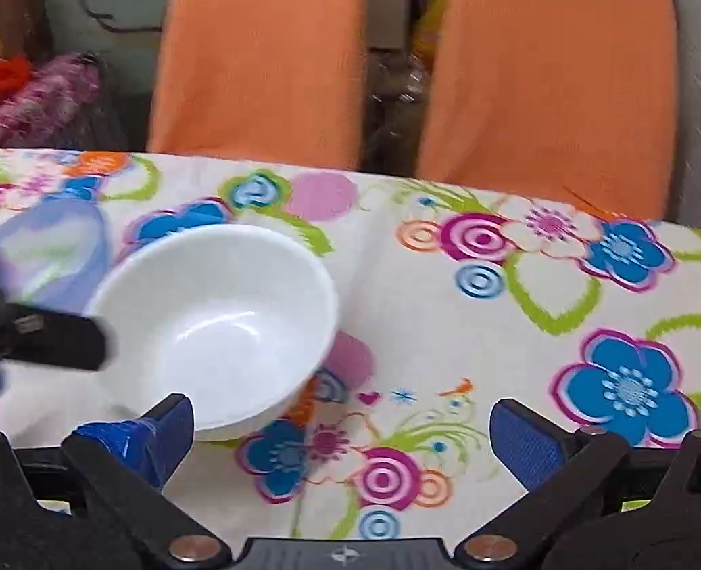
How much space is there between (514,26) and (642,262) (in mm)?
480

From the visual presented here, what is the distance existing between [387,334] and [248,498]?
0.109m

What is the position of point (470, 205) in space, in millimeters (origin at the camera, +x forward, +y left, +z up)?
(334, -82, 54)

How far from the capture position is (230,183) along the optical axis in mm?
356

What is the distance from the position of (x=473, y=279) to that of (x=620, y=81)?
0.536 metres

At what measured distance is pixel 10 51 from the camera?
120.3cm

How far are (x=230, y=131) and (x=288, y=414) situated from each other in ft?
2.188

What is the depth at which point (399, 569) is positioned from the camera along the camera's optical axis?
2.10 inches

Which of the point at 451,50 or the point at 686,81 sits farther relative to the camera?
the point at 686,81

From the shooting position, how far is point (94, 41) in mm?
1348

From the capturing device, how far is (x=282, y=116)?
74.0cm

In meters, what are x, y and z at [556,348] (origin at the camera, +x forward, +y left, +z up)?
(0.248, -0.108, -0.033)

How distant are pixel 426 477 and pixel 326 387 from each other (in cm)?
6.5

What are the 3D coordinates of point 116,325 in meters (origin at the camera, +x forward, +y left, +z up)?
(0.222, 0.111, -0.020)

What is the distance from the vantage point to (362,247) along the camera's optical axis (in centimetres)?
30.7

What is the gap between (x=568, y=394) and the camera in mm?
229

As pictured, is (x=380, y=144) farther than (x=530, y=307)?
Yes

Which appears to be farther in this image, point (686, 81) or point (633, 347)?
point (686, 81)

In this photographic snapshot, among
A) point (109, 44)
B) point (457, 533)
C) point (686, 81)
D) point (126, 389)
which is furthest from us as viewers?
point (109, 44)

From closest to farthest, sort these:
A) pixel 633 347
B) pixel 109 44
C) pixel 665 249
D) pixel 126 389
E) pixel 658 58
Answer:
pixel 126 389
pixel 633 347
pixel 665 249
pixel 658 58
pixel 109 44

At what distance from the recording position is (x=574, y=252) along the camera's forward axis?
11.79 inches

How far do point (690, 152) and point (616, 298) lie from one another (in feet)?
2.454

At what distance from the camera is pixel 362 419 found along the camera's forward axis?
0.739 feet
